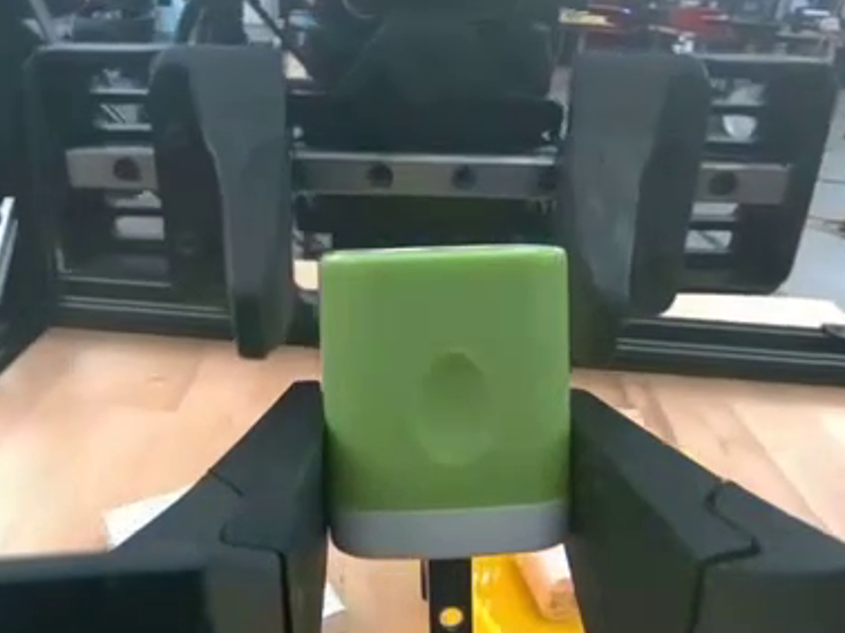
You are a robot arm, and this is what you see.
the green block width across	2.9 cm
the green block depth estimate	8.3 cm
